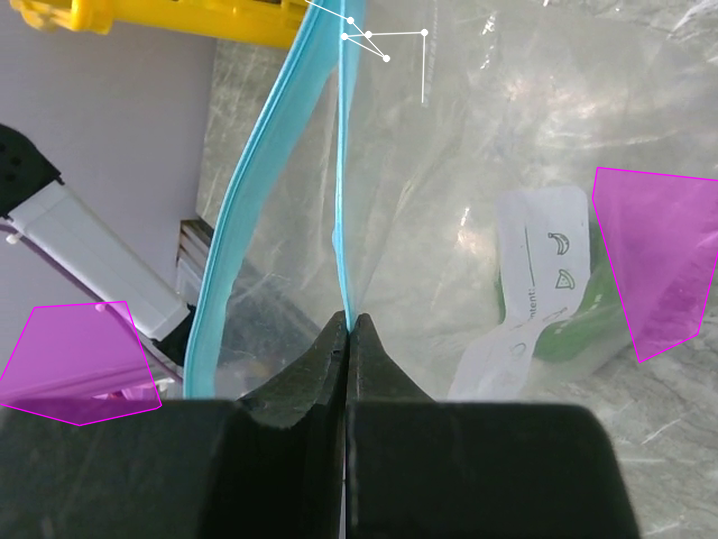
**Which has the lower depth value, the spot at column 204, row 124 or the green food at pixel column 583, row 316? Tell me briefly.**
The green food at pixel column 583, row 316 is nearer the lens.

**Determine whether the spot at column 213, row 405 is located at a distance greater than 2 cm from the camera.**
Yes.

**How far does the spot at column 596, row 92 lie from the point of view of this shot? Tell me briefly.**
I'd say 29.5 cm.

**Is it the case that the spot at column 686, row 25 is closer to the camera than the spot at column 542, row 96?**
Yes.

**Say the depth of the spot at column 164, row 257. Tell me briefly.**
Maybe 80.3 cm.

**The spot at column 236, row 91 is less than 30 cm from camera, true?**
No.

